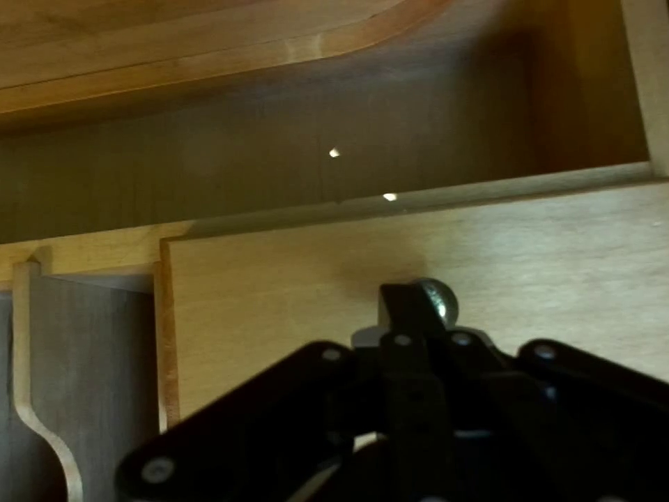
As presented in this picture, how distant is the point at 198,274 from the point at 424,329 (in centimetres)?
10.5

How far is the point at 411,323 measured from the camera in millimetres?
138

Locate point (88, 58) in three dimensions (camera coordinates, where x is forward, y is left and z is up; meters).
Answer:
(0.348, 0.170, 0.133)

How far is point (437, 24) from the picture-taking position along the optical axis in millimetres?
335

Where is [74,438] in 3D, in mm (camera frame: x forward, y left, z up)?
(242, 126, -91)

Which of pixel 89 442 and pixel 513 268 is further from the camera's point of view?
pixel 89 442

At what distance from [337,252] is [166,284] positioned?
0.072 m

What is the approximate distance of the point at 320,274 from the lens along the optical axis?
0.199m

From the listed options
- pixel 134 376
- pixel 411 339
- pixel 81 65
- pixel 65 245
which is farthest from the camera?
pixel 81 65

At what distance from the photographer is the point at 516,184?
8.49 inches

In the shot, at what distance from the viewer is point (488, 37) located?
0.352 metres

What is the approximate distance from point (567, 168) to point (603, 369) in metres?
0.221

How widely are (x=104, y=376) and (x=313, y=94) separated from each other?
246mm

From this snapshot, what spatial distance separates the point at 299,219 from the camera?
0.211 meters

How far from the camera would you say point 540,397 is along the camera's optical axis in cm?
9.9

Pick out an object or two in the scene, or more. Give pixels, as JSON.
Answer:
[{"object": "round metal knob", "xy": [443, 300]}]

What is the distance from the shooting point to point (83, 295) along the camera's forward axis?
264 mm

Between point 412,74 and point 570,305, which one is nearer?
point 570,305
